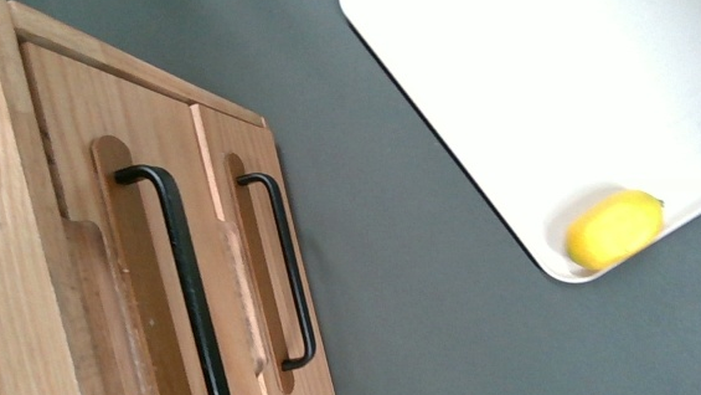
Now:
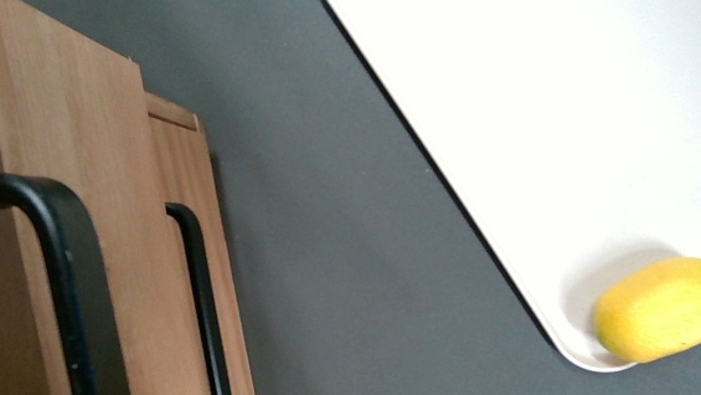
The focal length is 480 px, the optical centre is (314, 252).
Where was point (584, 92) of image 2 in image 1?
[548, 76]
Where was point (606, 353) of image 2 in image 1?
[579, 269]
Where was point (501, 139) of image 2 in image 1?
[489, 116]
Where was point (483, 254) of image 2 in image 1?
[481, 202]
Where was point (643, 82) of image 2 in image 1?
[590, 65]
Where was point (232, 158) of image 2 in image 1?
[291, 147]
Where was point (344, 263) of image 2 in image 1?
[378, 218]
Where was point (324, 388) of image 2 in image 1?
[369, 314]
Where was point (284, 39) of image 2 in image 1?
[324, 56]
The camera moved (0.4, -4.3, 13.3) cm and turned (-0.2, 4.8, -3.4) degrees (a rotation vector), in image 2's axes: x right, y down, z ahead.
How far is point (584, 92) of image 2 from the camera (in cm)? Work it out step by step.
Match in image 1: (548, 76)
Lens distortion: small
Without the rotation = (548, 76) rotated by (0.2, -4.8, 3.4) degrees = (510, 93)
Parallax in x = 510 - 584 = -74 px
Pixels from centre = 510 - 314 = 196 px
Depth = (focal length · move right - pixels from centre · move ahead) / parallax = (480 · 0.4 - 196 · 13.3) / (-74) = (192 - 2606.8) / (-74) = -2414.8 / (-74) = 32.6 cm
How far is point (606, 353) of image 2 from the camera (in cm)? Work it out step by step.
Match in image 1: (579, 269)
Lens distortion: small
Without the rotation = (579, 269) rotated by (0.2, -4.8, 3.4) degrees = (527, 281)
Parallax in x = 527 - 606 = -79 px
Pixels from centre = 527 - 314 = 213 px
Depth = (focal length · move right - pixels from centre · move ahead) / parallax = (480 · 0.4 - 213 · 13.3) / (-79) = (192 - 2832.9) / (-79) = -2640.9 / (-79) = 33.4 cm
